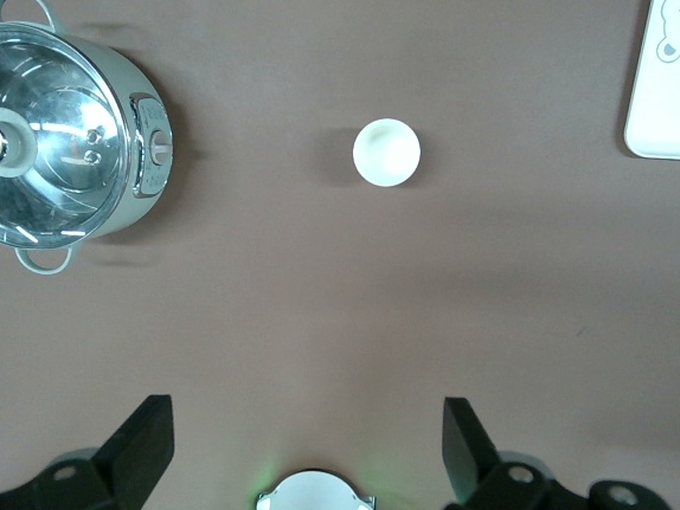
Quick one: depth of the spot at pixel column 568, row 481? -> 0.721 meters.
depth check: the spot at pixel column 572, row 498 vs the spot at pixel column 575, row 353, which is farther -> The spot at pixel column 575, row 353.
depth of the spot at pixel column 602, row 23 -> 0.561 meters.
Next, the distance between the spot at pixel column 572, row 498 and the spot at pixel column 602, row 23. -> 0.631 meters.
Distance of the spot at pixel column 512, row 252 from the lens? -> 0.636 meters.
The spot at pixel column 585, row 478 — depth? -> 0.719 meters.
Distance between the spot at pixel column 575, row 353 and the spot at pixel column 512, row 252 please -> 0.182 meters.
